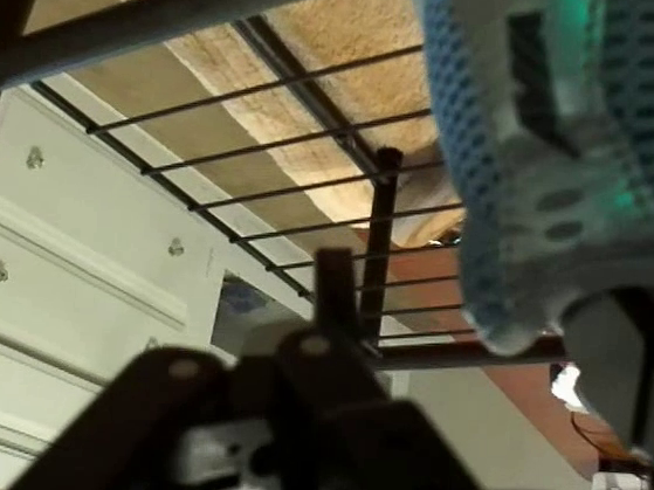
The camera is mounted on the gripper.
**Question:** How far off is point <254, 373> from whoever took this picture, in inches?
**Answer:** ~5.0 in

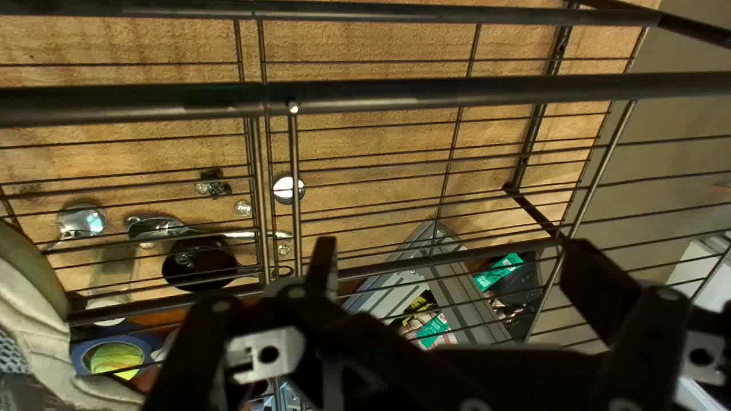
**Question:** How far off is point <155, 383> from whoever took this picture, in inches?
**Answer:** ~3.3 in

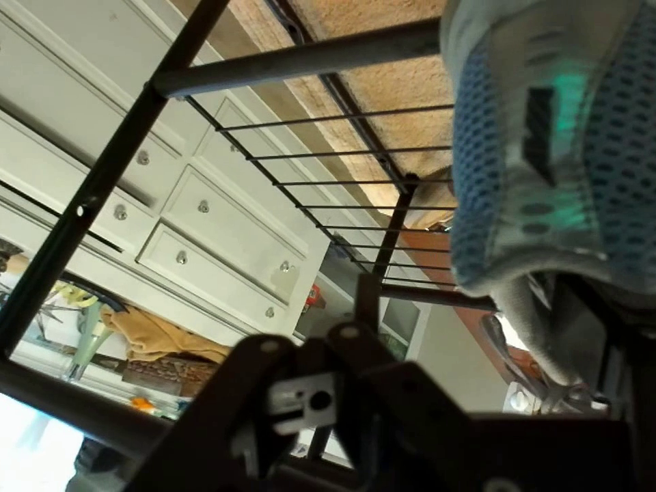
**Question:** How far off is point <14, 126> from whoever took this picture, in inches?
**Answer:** ~51.8 in

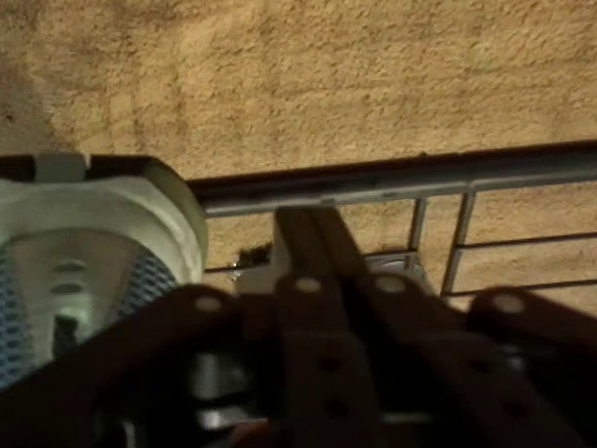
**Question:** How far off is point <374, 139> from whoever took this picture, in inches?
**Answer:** ~16.5 in

